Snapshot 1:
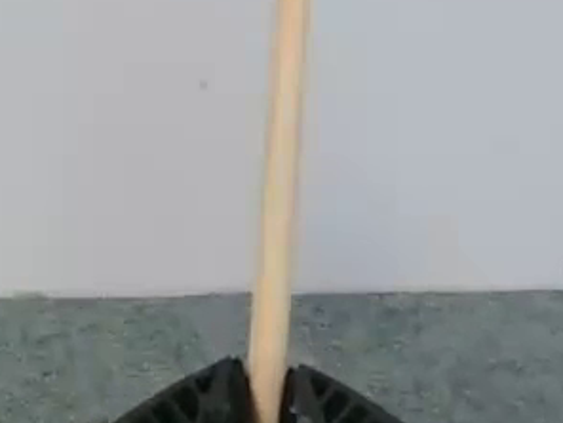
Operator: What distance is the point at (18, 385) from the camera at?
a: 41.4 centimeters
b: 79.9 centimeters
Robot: a: 41.4 centimeters
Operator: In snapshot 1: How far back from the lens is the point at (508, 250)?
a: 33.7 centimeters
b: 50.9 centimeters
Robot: b: 50.9 centimeters
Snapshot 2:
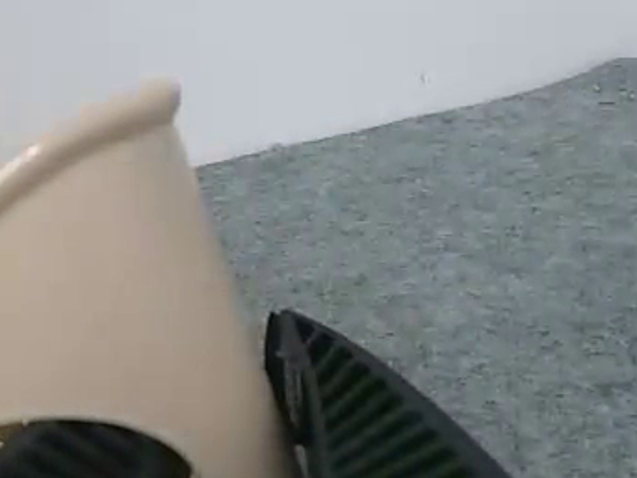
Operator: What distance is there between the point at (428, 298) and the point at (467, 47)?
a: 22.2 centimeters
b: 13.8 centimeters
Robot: a: 22.2 centimeters
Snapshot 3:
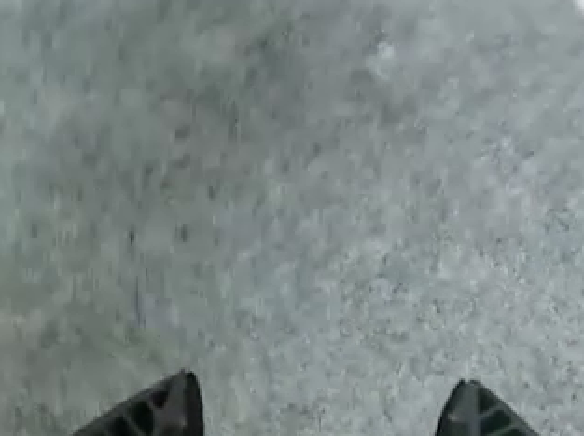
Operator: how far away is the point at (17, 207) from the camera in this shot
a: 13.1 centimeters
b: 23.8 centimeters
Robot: b: 23.8 centimeters
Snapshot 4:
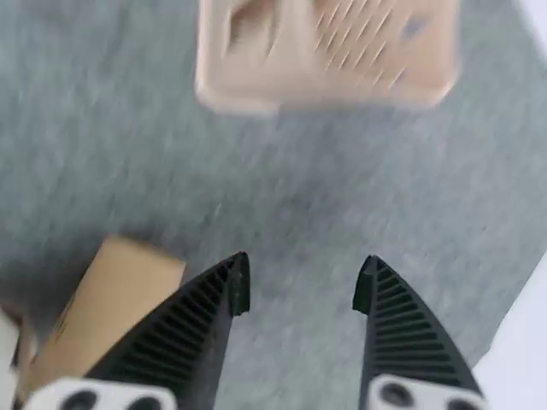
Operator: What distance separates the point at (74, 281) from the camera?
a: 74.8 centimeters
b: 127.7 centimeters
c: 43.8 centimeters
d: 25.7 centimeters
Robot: d: 25.7 centimeters
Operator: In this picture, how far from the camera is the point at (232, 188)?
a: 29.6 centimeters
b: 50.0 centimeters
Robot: a: 29.6 centimeters
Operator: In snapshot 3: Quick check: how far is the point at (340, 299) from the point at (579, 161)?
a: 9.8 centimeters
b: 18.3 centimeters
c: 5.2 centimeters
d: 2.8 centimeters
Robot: a: 9.8 centimeters
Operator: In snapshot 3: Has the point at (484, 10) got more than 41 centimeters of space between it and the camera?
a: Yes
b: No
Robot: b: No
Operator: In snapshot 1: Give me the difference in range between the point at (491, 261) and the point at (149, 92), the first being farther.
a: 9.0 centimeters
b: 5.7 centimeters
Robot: a: 9.0 centimeters
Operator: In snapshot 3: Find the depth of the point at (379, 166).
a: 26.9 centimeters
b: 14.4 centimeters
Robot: a: 26.9 centimeters
